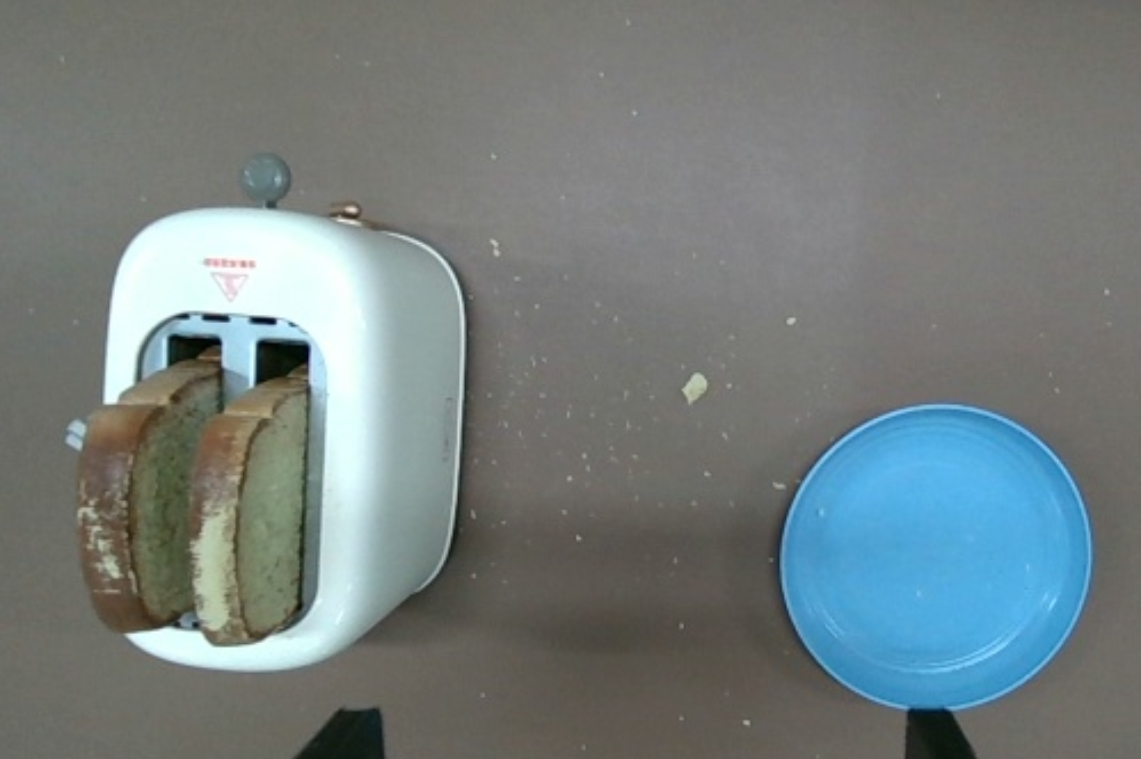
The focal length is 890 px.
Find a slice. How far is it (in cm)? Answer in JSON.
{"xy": [138, 449], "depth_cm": 34.8}
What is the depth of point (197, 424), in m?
0.40
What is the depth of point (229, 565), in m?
0.35
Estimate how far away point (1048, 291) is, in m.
0.57
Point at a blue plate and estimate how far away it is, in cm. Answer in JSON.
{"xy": [936, 542], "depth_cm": 57.5}
